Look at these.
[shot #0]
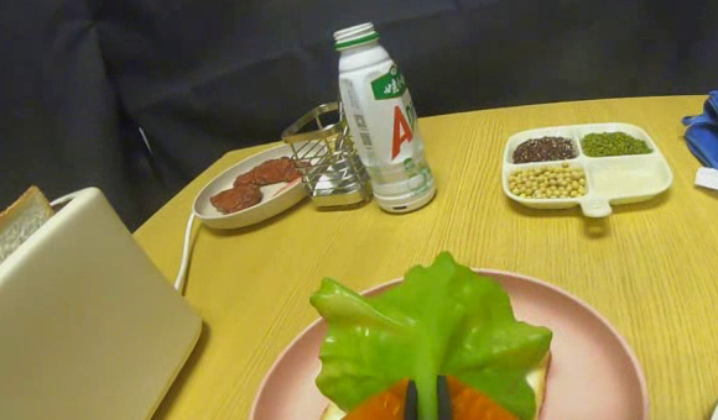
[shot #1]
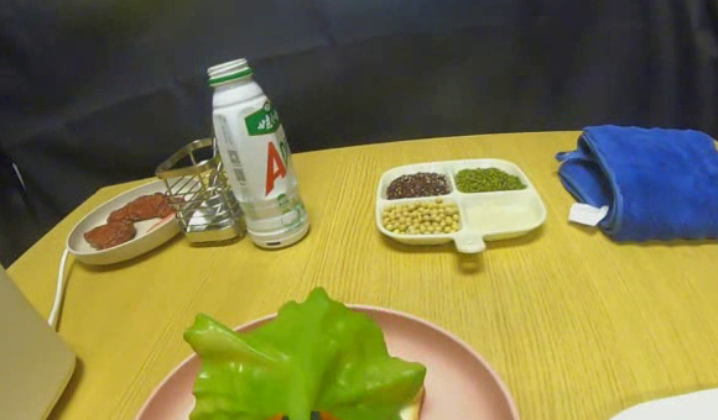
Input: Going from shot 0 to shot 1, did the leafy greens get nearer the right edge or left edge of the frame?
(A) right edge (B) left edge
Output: B
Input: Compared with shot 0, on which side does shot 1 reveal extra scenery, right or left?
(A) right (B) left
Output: A
